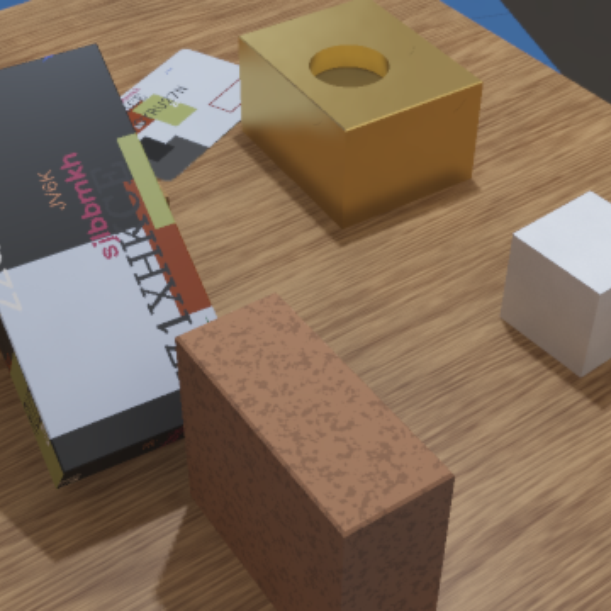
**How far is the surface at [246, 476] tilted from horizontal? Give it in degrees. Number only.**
90

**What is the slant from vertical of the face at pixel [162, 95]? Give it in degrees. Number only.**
90

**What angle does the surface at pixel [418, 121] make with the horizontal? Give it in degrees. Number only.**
90

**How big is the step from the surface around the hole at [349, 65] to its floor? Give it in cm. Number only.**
1.0

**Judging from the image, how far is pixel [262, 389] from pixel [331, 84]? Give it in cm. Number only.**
19.4

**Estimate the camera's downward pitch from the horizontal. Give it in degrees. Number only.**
43

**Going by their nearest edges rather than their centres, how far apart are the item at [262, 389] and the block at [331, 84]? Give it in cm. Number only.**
11.0

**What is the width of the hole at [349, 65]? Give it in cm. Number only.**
3.0

